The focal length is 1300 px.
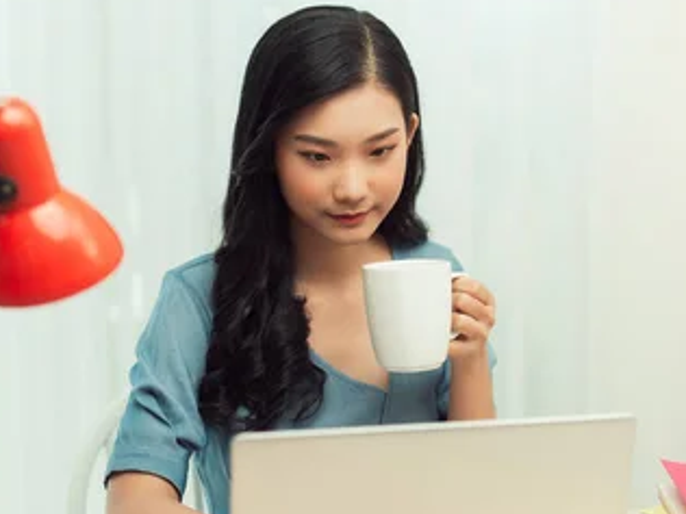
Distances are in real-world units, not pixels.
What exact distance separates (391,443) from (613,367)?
1537mm

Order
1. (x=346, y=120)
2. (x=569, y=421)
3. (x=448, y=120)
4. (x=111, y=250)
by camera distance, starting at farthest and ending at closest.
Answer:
(x=448, y=120) → (x=346, y=120) → (x=569, y=421) → (x=111, y=250)

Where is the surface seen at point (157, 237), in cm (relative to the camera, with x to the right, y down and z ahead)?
(-30, -3, 208)

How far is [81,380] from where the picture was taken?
6.80ft

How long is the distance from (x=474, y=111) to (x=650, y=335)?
0.55m

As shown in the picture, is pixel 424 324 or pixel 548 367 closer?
pixel 424 324

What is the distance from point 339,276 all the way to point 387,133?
27 cm

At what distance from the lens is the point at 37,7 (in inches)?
77.8

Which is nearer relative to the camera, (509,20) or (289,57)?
(289,57)

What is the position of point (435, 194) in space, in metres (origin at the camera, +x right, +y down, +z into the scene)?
(0.16, -0.11, 2.26)

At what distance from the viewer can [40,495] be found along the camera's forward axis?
2063 millimetres

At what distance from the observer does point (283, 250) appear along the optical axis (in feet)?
5.33

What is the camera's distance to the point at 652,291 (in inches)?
96.0

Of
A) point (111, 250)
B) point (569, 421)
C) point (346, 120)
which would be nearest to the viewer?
point (111, 250)

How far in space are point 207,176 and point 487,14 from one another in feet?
1.90

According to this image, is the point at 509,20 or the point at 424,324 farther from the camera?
the point at 509,20

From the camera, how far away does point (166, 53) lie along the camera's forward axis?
2.05 meters

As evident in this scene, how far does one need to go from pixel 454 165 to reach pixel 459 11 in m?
0.26

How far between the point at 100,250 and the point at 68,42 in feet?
4.25

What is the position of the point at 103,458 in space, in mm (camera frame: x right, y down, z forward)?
(-424, 357, 2304)

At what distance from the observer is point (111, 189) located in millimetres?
2052

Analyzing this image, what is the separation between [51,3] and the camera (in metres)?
1.99

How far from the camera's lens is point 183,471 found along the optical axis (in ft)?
4.79
